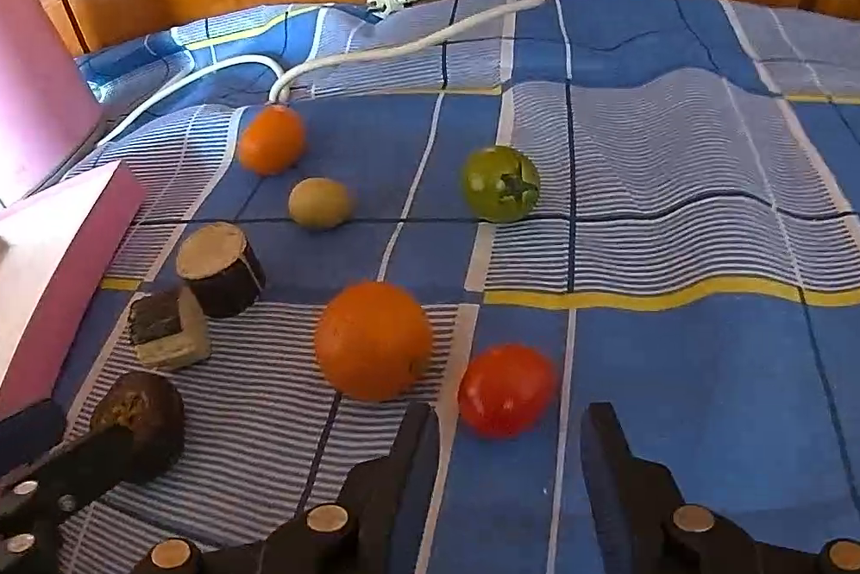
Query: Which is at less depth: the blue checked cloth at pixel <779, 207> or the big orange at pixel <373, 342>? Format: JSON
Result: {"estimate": "big orange"}
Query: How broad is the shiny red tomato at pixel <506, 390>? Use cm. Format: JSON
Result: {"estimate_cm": 2.7}
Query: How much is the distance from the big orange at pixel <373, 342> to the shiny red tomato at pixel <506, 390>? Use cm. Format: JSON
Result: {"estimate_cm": 4.3}
